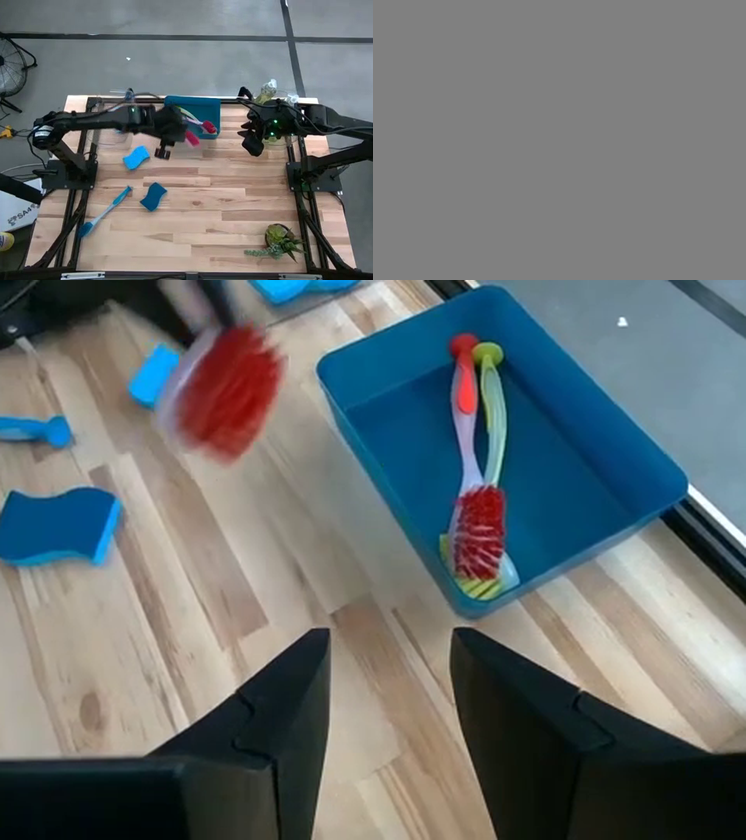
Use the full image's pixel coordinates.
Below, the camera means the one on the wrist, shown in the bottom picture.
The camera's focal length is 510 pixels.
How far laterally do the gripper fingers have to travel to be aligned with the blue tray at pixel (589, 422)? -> From here, 18.5 centimeters right.
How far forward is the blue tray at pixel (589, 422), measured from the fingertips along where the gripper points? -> Something like 33.0 centimeters.
